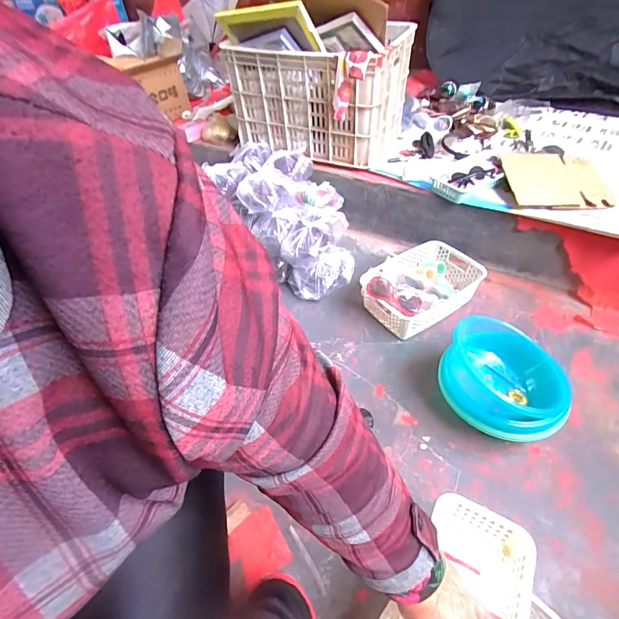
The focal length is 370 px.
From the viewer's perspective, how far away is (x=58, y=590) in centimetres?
17.9

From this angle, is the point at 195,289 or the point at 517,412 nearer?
the point at 195,289

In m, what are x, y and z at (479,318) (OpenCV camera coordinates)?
(0.349, 0.018, 0.767)

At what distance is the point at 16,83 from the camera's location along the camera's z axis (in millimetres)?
109

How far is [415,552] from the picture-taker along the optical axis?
364mm

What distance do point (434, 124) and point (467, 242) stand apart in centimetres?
50.1

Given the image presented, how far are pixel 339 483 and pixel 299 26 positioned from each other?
1.166m

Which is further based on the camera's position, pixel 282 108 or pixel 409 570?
pixel 282 108

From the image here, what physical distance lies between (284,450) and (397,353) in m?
0.701

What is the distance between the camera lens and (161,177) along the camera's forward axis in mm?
129

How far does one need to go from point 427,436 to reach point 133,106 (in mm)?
760

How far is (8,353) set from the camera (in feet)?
0.449

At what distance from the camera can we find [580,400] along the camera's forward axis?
0.802 meters

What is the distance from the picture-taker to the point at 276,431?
0.787 ft

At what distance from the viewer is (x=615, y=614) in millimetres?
556

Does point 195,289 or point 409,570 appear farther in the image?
point 409,570

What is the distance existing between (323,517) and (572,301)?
976 mm

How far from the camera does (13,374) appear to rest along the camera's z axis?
0.137 metres

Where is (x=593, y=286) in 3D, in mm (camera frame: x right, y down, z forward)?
(735, -58, 969)

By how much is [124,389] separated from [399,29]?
1.321 meters

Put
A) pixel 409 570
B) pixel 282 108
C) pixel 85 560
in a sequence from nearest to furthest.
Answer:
1. pixel 85 560
2. pixel 409 570
3. pixel 282 108

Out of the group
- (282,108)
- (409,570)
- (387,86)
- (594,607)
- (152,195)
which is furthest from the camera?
(282,108)

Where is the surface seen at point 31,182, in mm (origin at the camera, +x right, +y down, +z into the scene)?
(-83, -38, 111)
